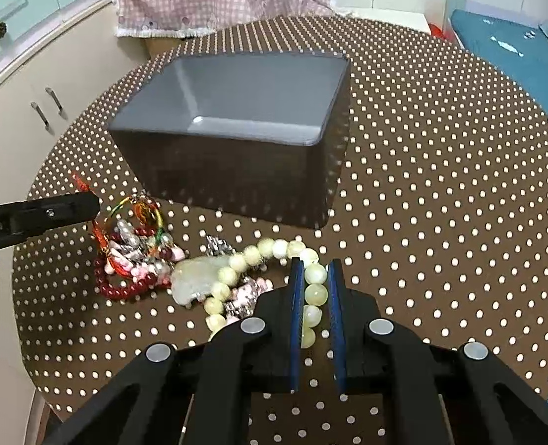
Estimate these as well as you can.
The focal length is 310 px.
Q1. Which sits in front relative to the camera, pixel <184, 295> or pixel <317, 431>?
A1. Pixel <317, 431>

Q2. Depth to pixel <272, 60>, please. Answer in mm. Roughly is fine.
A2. 199 mm

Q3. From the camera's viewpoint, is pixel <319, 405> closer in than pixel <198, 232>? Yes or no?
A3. Yes

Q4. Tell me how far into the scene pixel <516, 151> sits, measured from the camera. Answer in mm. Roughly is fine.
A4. 192 mm

